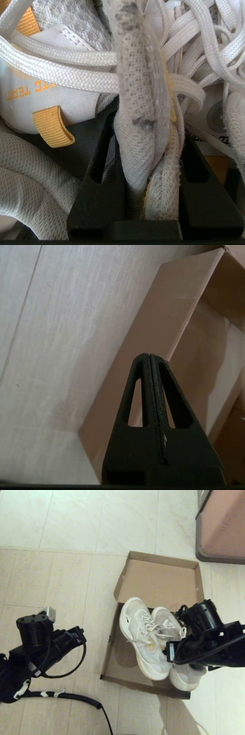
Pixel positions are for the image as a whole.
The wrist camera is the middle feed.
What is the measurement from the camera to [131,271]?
1.063ft

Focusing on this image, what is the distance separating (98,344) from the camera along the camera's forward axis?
335 millimetres

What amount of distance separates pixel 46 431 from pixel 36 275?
0.221 meters

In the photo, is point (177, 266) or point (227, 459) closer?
point (177, 266)

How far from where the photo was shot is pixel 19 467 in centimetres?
33.5

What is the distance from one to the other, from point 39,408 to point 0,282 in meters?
0.172

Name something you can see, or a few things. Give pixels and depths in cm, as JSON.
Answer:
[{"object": "box wall", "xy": [164, 323], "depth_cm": 27.2}]

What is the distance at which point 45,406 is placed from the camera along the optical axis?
1.073 feet

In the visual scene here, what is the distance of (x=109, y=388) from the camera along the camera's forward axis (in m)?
0.325

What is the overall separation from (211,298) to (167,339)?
15.2cm

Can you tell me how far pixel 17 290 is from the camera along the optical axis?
274mm

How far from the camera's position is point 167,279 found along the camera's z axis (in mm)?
306

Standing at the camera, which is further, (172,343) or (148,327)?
(148,327)

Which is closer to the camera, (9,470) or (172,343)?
(172,343)

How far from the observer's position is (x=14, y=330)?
286 mm

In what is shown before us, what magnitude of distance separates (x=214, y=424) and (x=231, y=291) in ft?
0.970

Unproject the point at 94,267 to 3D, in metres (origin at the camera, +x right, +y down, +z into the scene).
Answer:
(-0.038, -0.136, 0.302)

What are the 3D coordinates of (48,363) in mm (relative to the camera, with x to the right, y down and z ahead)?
(-104, -6, 313)
